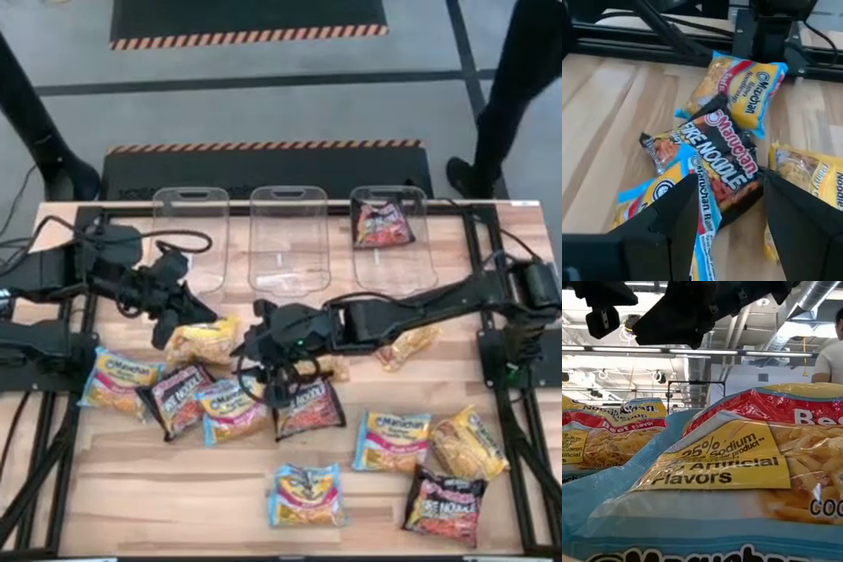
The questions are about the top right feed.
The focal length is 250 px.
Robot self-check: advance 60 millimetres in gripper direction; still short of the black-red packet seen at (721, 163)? yes
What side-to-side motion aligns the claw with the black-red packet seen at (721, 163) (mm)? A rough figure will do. left: 2 millimetres
